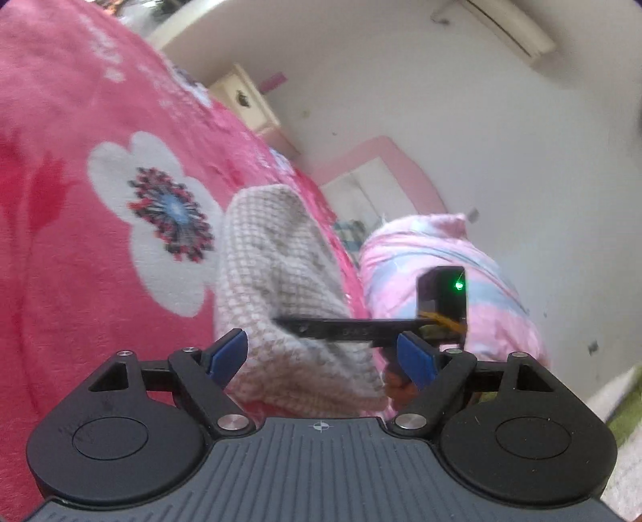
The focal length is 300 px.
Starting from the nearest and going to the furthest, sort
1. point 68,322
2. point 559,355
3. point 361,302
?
point 68,322 → point 361,302 → point 559,355

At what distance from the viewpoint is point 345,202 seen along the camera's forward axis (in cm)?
154.2

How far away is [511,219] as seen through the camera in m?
1.42

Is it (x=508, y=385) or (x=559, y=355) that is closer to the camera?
(x=508, y=385)

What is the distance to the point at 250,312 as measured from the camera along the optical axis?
258 millimetres

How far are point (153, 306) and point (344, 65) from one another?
194.7cm

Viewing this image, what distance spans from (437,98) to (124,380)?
1928 mm

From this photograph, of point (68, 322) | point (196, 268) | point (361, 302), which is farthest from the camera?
point (361, 302)

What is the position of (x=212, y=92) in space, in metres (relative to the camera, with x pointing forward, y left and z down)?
(1.419, 0.616, -0.978)

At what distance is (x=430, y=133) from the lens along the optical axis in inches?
59.87

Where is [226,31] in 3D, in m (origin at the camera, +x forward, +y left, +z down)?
(1.217, 0.514, -1.272)

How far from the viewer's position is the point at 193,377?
0.08 meters

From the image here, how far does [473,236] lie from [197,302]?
1530mm

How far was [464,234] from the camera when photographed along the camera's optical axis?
118.4cm

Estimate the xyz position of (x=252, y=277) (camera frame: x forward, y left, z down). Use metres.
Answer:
(0.296, 0.069, 0.011)

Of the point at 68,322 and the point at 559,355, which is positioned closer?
the point at 68,322

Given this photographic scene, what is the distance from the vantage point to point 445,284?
0.915 ft

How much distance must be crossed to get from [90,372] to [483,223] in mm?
1690

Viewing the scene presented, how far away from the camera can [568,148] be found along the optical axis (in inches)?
52.52

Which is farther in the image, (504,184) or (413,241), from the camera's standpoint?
(504,184)

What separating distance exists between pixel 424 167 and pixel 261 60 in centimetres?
115.1

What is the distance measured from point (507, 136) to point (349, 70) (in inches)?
41.41

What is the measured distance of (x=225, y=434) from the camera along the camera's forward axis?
0.190 feet
